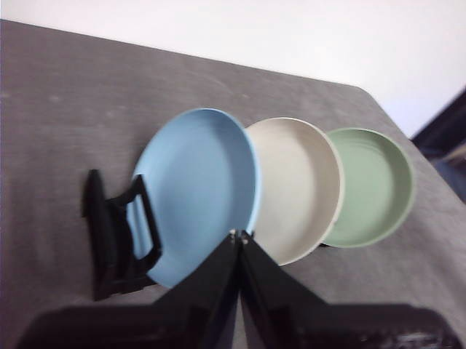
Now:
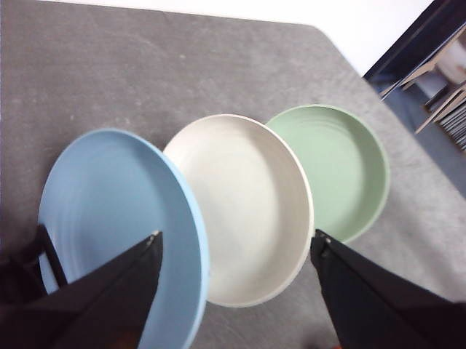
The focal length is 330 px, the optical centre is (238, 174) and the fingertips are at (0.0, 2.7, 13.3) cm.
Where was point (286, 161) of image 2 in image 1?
[327, 157]
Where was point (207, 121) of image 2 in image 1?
[267, 123]
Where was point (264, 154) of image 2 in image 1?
[309, 152]
